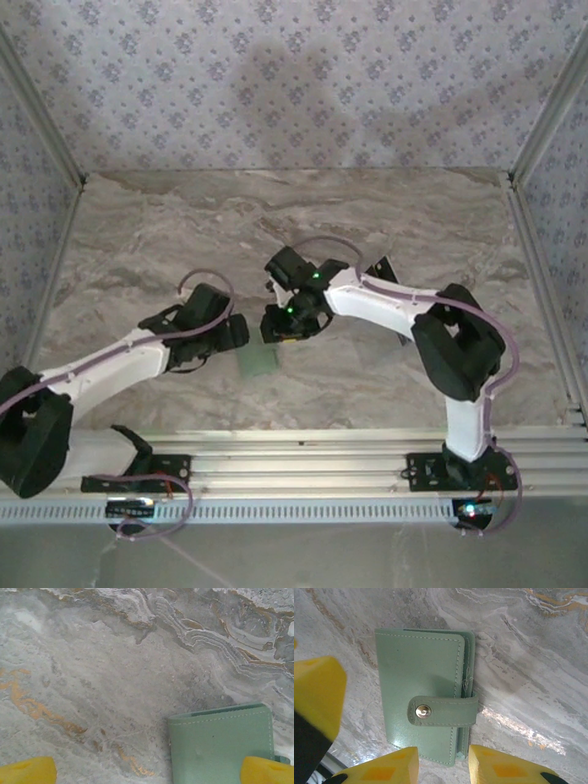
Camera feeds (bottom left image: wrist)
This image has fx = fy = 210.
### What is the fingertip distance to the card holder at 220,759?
6.3 cm

